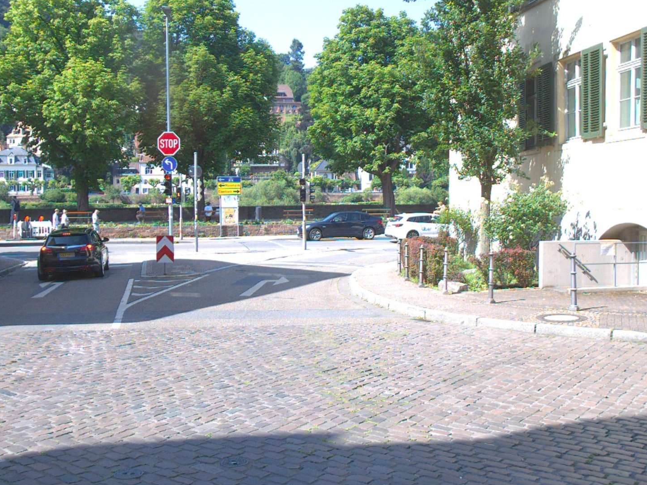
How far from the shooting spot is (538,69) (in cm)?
1659

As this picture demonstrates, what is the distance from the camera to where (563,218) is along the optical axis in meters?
17.2

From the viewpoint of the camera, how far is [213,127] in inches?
1986

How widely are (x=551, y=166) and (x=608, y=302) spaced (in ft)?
19.7

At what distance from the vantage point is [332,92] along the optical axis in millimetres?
52351

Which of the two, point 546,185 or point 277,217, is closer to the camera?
point 546,185

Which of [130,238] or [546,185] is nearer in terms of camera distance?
[546,185]

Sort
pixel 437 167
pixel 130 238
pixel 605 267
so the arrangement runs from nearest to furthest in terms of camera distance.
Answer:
1. pixel 605 267
2. pixel 130 238
3. pixel 437 167

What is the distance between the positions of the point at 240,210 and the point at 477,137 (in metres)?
38.3

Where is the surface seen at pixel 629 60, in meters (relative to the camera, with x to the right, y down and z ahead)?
(6.11, -3.46, 14.79)

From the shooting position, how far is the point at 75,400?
623cm

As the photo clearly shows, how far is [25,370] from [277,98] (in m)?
44.3

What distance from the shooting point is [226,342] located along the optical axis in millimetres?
9433

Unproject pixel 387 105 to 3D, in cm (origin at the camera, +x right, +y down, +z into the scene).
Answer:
(449, -918, 5140)

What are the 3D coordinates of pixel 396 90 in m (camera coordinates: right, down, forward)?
(5.02, -9.94, 50.22)

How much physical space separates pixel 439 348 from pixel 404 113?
46.2m

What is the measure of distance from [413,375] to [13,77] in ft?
140

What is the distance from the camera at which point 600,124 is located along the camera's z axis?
15369mm

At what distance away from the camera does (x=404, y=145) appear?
170 ft

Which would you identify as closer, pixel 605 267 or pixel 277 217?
pixel 605 267

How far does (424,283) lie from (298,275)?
18.1 feet

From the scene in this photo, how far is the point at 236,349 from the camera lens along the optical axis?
8992mm

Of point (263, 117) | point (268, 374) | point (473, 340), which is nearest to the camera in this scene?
point (268, 374)
